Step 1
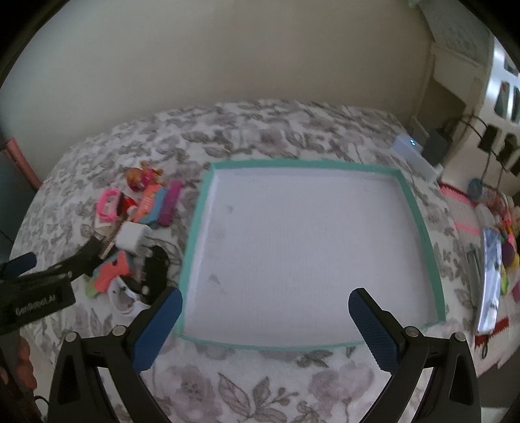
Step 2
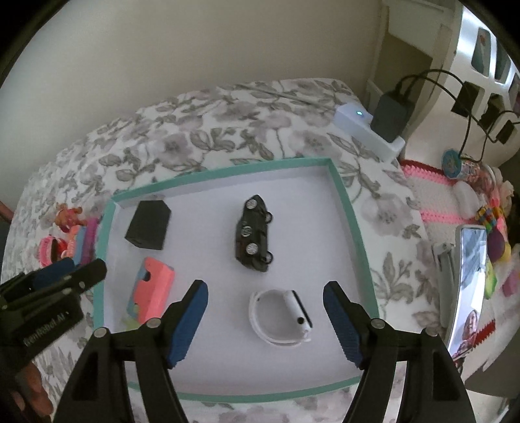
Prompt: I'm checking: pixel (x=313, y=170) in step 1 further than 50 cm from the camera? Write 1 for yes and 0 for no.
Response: 0

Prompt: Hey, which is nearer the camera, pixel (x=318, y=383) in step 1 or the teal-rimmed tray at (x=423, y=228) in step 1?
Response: pixel (x=318, y=383) in step 1

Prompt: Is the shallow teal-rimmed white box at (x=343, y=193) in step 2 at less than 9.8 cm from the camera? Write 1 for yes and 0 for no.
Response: 0

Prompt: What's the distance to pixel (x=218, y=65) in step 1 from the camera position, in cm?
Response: 43.1 cm

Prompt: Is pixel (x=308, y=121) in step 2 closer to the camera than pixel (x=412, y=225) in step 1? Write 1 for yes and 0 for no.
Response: 0

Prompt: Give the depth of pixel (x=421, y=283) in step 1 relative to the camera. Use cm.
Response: 17.8 cm

